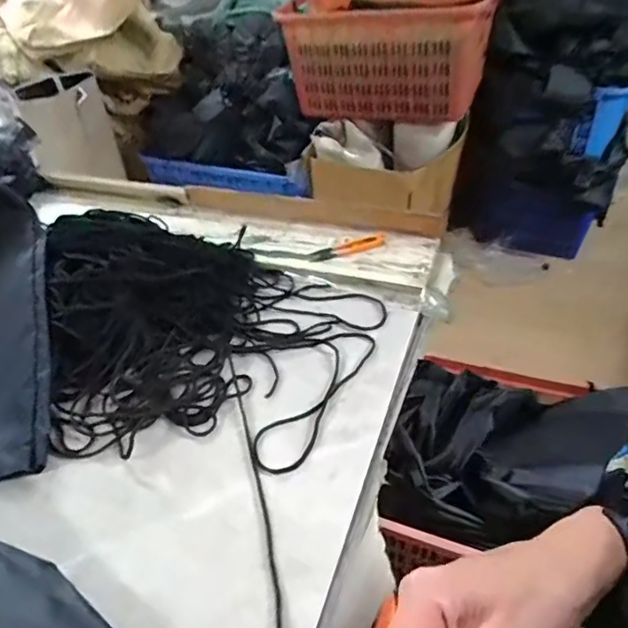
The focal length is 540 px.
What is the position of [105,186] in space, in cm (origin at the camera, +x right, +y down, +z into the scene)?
(-31.8, -19.5, 83.1)

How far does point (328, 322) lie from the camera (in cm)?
59.7

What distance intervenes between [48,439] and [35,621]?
168 millimetres

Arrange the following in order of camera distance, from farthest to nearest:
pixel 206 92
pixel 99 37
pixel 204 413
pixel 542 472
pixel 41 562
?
pixel 206 92 > pixel 99 37 > pixel 542 472 > pixel 204 413 > pixel 41 562

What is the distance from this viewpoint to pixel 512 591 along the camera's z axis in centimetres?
24.0

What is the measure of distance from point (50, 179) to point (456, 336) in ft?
4.541

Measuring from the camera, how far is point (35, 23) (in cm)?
158.1

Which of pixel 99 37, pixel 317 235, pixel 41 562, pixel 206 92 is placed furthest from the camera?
pixel 206 92

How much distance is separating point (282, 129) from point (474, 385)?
1099 mm

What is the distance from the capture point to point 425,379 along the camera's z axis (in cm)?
102.0

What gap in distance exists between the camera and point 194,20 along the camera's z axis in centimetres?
184.7

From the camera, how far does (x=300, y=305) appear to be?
2.057ft

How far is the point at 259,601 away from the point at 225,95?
1.650 metres

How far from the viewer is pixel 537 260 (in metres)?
1.780

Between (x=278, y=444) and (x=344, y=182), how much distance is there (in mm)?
1170

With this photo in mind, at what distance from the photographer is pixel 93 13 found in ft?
5.534

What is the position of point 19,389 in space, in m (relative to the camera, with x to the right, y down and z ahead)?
(-0.279, 0.072, 0.513)

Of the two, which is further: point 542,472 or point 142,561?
point 542,472

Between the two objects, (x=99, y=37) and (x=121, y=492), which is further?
(x=99, y=37)

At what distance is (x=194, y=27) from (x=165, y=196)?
137.2 centimetres

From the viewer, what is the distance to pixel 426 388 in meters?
1.013

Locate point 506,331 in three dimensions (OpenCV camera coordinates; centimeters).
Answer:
(64.8, 5.8, 183.4)

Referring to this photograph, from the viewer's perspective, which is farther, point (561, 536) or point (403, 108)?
point (403, 108)
